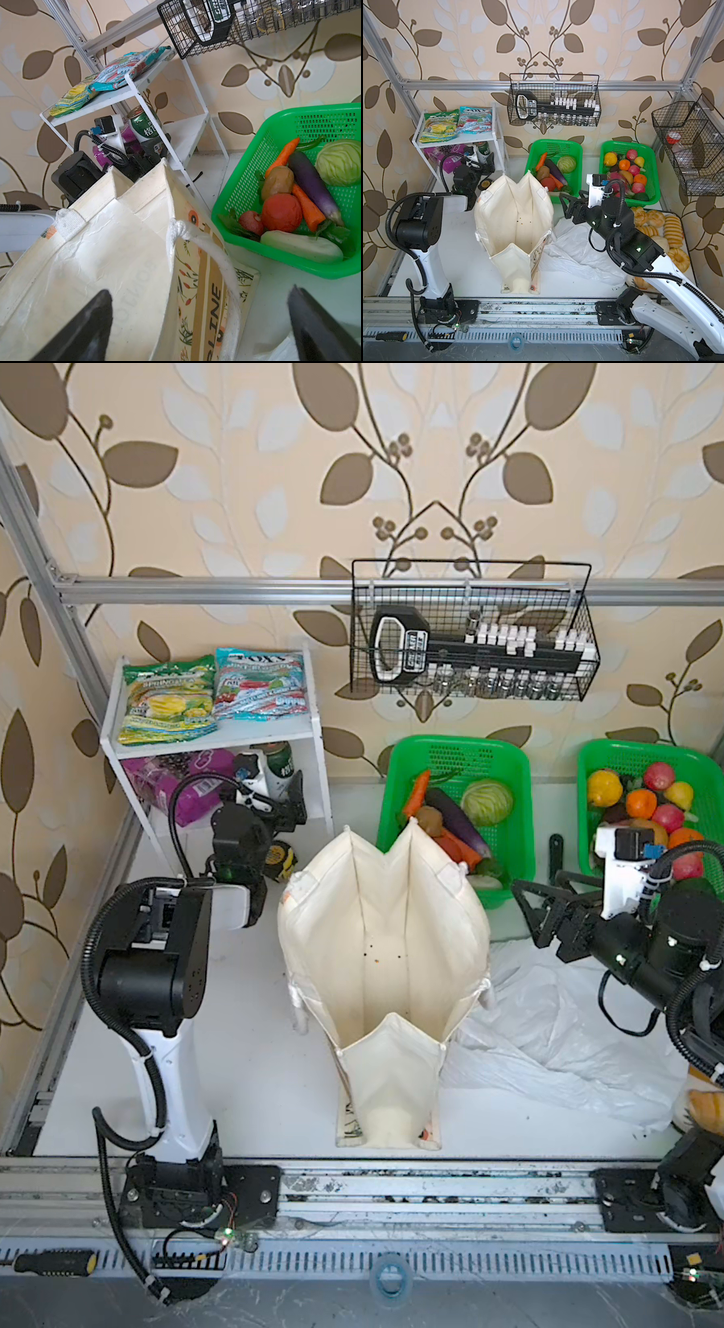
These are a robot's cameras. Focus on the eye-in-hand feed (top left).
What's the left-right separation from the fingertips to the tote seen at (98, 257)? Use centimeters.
15.1 cm left
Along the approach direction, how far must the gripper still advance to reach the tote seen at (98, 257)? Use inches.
approximately 7.4 in
